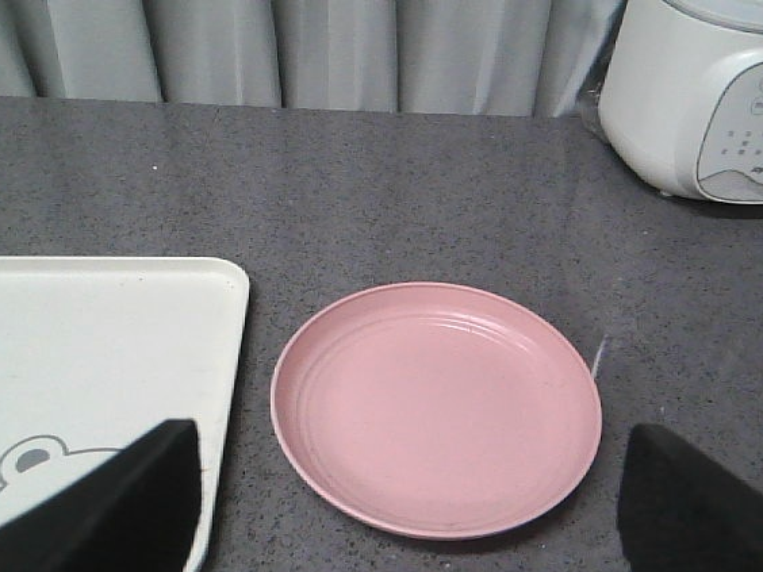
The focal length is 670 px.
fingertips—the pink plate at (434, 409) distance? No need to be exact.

About 12 in.

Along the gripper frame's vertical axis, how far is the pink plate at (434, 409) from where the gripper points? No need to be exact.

Down: 6 in.

